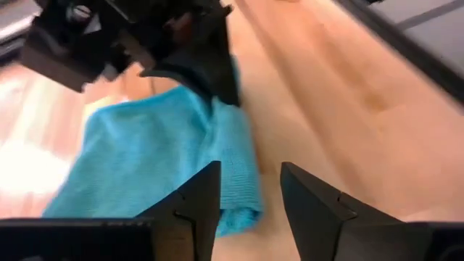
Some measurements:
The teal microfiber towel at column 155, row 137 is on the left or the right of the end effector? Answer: Left.
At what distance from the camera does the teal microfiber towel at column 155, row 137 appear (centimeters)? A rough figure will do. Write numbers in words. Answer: Twenty-one centimetres.
